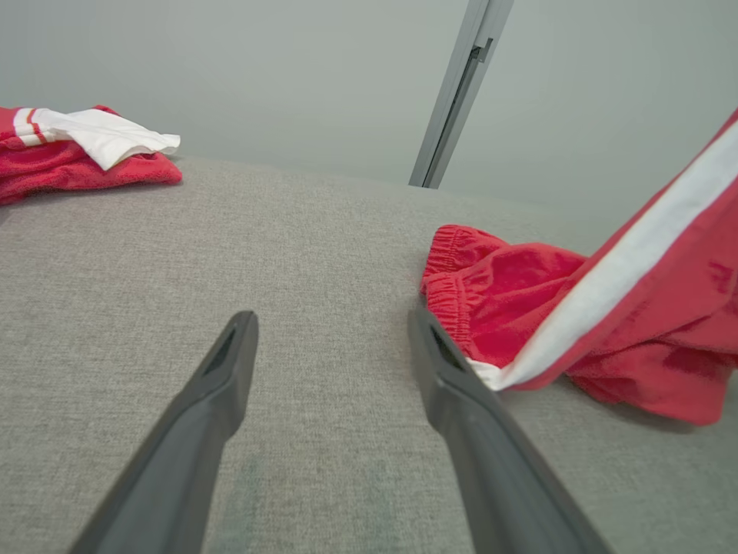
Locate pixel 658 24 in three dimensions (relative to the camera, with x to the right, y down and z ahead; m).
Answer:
(0.468, -0.409, 0.632)

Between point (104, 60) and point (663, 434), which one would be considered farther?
point (104, 60)

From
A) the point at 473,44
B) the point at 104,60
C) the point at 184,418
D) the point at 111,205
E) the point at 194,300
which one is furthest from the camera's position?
the point at 473,44

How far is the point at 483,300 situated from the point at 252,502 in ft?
0.489

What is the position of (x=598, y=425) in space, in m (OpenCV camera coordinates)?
(0.119, 0.077, 0.198)

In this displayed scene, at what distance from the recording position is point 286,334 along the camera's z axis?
0.636 ft

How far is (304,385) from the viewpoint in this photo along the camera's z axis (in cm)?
17.3

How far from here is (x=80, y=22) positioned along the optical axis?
498mm

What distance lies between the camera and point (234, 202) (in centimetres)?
29.4

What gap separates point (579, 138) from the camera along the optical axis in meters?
0.738

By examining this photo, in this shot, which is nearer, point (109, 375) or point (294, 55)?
point (109, 375)

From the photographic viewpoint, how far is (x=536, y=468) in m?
0.062

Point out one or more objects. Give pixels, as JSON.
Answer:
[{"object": "garment", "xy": [657, 292]}]

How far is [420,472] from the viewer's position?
156mm

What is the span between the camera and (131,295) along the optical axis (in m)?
0.190

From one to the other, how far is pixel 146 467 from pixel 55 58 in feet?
2.352

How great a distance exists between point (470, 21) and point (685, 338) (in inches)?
23.11

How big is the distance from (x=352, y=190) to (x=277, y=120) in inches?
13.33
